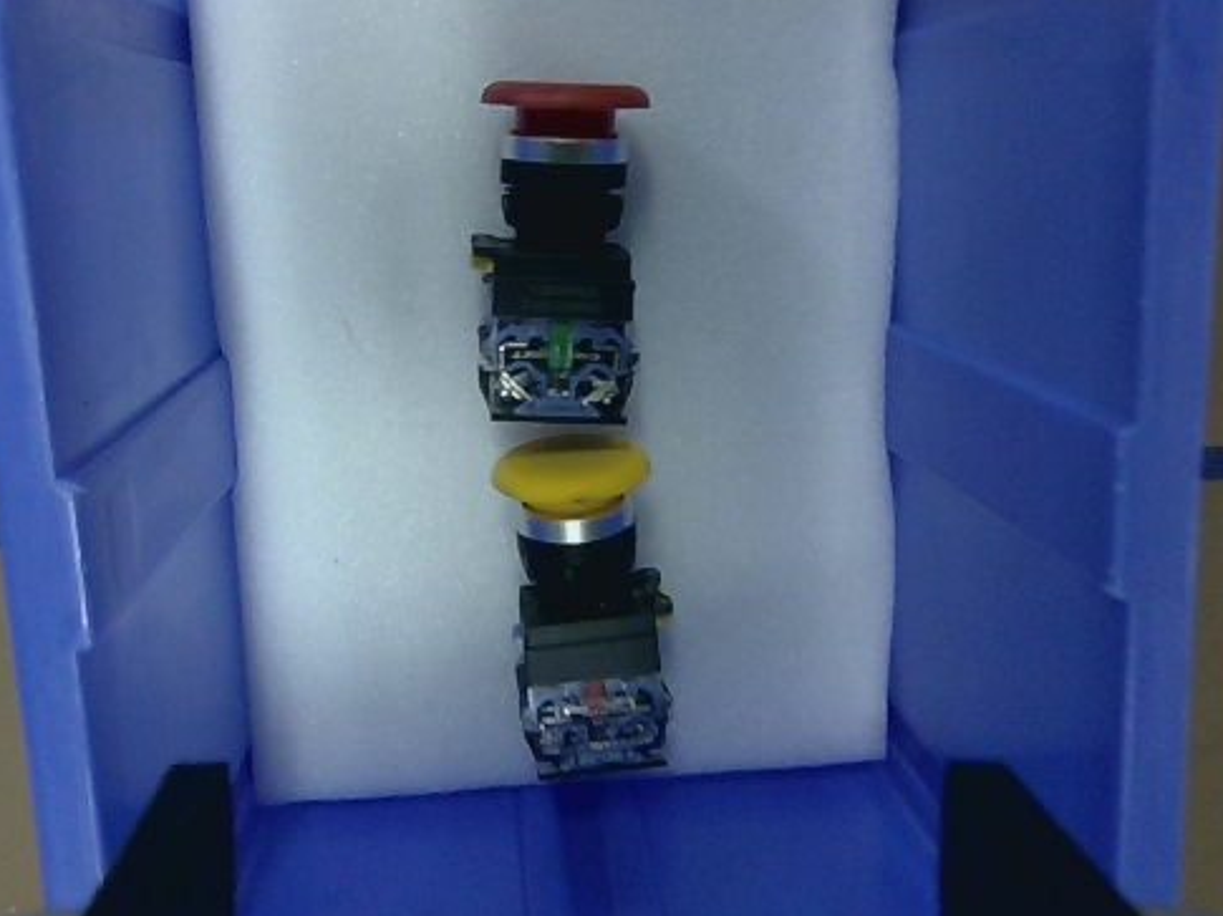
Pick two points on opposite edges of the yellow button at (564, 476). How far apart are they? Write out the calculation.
True span: about 3.6 cm
Edges: (492, 476), (644, 476)
Apparent span = 644 - 492 = 152 px
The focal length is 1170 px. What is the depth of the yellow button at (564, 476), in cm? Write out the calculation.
Distance from the camera = focal length * true span / apparent span = 1170 * 3.6 / 152 = 27.7 cm
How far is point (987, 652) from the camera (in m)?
0.252
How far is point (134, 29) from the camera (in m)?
0.244
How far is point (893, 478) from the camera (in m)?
0.300
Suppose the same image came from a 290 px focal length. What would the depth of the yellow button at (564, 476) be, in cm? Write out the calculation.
Distance from the camera = focal length * true span / apparent span = 290 * 3.6 / 152 = 6.9 cm
